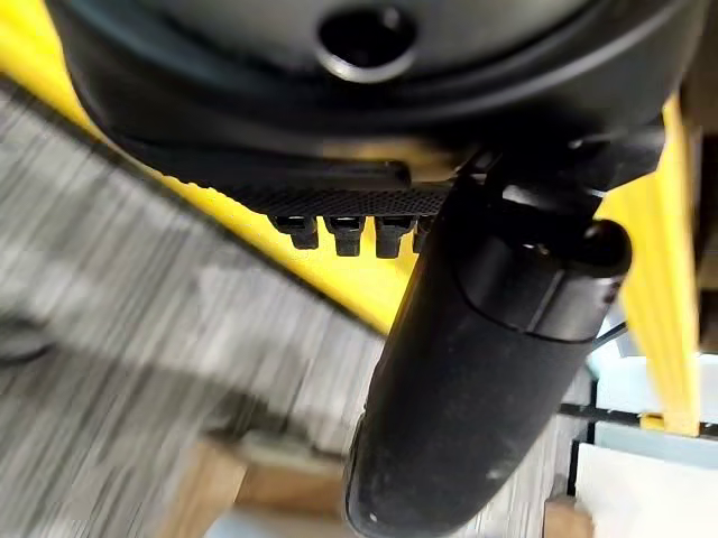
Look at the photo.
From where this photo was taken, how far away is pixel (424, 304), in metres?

That's 0.078 metres.

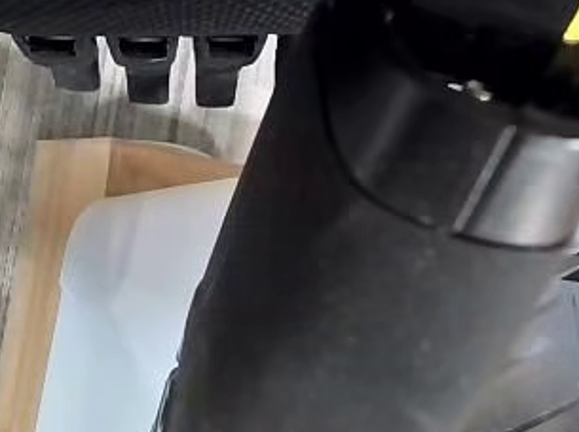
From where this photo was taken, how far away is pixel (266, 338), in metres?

That's 0.088 metres.

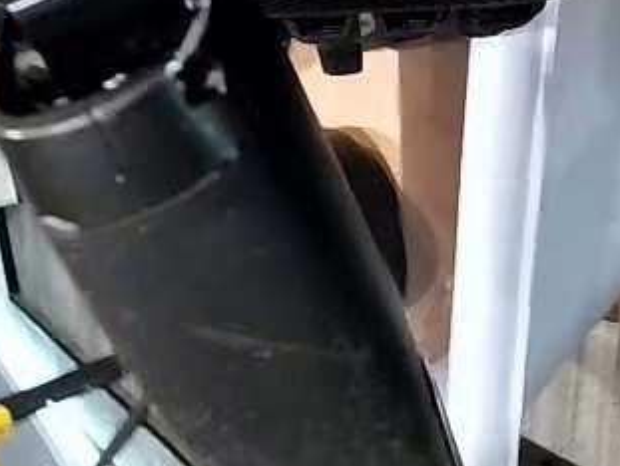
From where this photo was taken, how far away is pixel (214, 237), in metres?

That's 0.072 metres.

